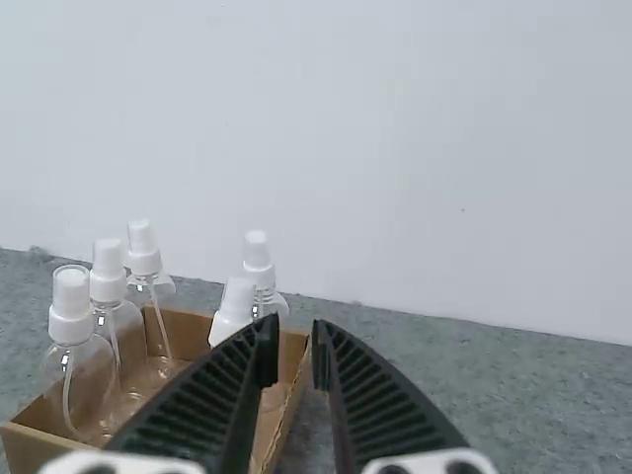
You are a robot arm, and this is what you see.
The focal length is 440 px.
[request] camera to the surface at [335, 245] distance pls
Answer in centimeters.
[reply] around 50.1 centimeters
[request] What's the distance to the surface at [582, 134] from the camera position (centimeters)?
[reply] around 42.3 centimeters
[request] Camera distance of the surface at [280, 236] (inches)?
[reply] around 20.0 inches
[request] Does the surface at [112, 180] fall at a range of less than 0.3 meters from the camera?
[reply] nope
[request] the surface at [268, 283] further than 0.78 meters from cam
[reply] nope
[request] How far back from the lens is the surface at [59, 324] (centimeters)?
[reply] around 24.8 centimeters
